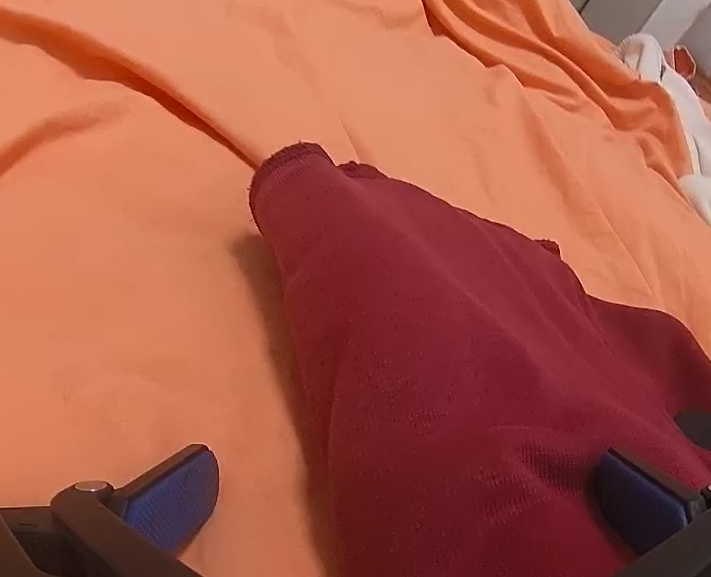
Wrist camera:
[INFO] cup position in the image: Cup not found
[INFO] range to the garment seen at (449,369) (cm): 15.5
